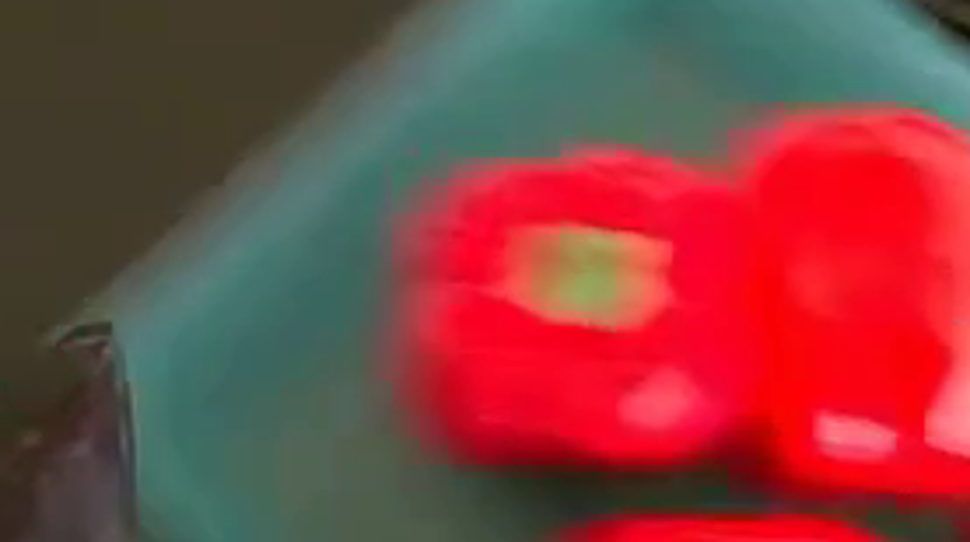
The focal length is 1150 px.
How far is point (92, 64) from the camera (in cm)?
31.8
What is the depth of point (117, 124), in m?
0.31
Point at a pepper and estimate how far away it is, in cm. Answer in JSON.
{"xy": [579, 333], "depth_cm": 22.3}
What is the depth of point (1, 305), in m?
0.29
